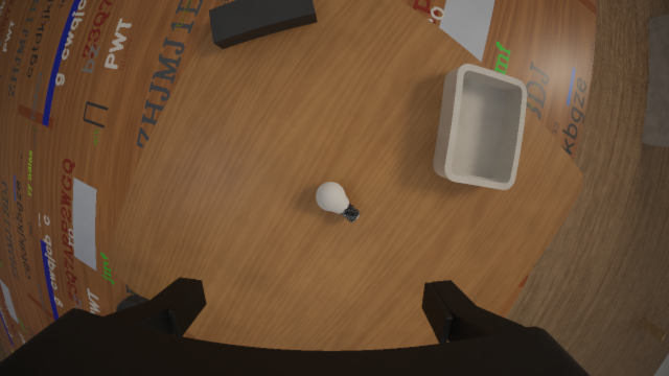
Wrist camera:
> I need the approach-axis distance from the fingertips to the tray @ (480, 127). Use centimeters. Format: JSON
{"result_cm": 16.1}
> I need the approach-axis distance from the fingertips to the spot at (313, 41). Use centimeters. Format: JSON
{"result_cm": 16.3}
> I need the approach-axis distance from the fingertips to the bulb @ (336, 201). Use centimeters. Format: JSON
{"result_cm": 14.2}
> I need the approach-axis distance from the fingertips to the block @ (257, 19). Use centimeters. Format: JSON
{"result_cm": 14.1}
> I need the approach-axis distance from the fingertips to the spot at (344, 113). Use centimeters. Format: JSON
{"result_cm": 16.5}
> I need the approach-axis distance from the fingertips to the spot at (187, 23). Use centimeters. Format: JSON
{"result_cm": 16.4}
